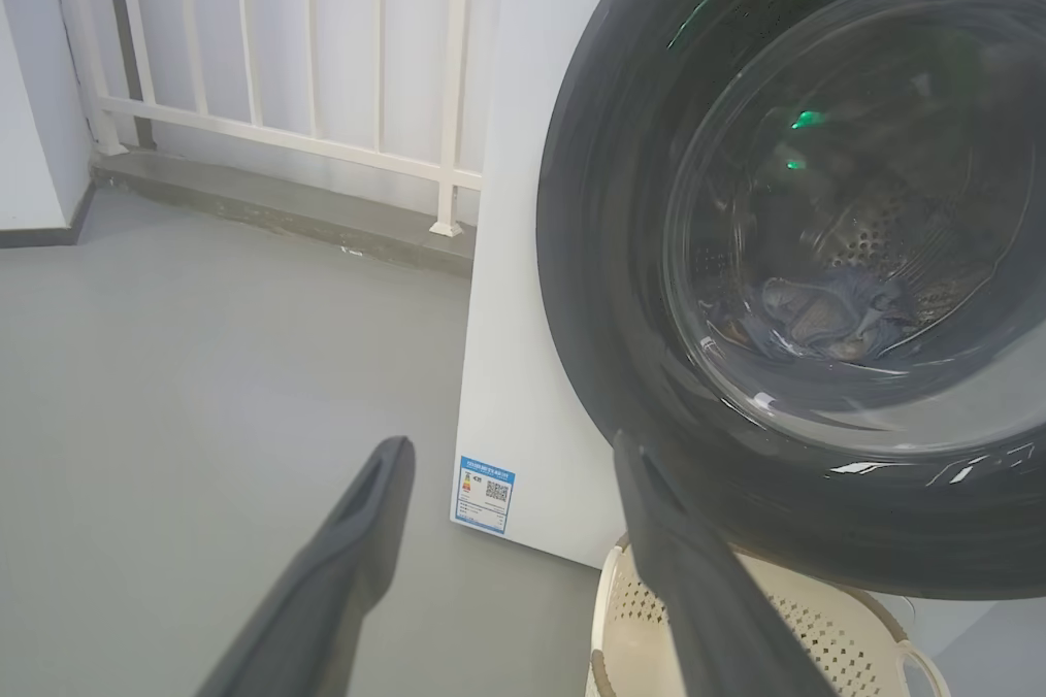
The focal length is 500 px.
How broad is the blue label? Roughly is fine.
Around 0.07 m.

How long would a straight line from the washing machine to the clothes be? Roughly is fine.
Around 0.30 m.

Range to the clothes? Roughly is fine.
Around 0.50 m.

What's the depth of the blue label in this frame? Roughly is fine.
Around 0.61 m.

